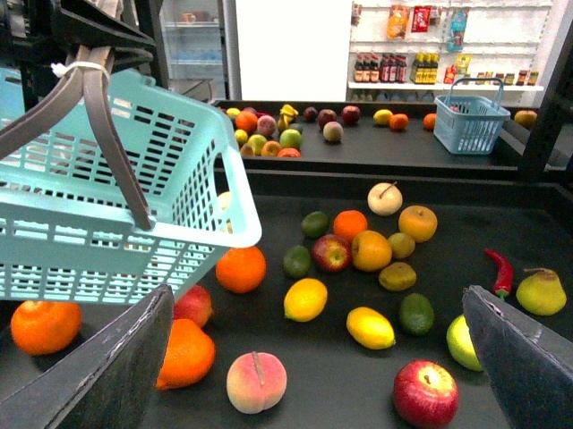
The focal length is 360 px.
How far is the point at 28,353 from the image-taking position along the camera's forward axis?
55.1 centimetres

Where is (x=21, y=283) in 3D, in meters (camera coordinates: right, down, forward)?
(-0.280, 0.069, 0.371)

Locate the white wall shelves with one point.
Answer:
(501, 42)

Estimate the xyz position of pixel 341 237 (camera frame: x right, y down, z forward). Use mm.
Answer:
(118, 40, 770)

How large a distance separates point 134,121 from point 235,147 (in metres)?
0.169

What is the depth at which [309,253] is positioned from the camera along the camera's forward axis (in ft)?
2.455

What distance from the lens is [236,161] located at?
462mm

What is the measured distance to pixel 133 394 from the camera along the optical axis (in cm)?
8.0

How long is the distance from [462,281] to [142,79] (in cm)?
67.7

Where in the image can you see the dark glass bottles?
(367, 68)

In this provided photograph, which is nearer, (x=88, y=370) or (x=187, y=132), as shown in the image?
(x=88, y=370)

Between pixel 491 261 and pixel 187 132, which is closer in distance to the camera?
pixel 187 132

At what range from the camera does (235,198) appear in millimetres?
432

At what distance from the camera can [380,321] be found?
1.905 feet

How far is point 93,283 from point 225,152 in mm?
227

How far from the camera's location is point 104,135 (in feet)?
0.880

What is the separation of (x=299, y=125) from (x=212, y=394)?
122.3cm

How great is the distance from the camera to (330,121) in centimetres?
155.4

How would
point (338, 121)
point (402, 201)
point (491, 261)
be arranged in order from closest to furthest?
1. point (491, 261)
2. point (402, 201)
3. point (338, 121)
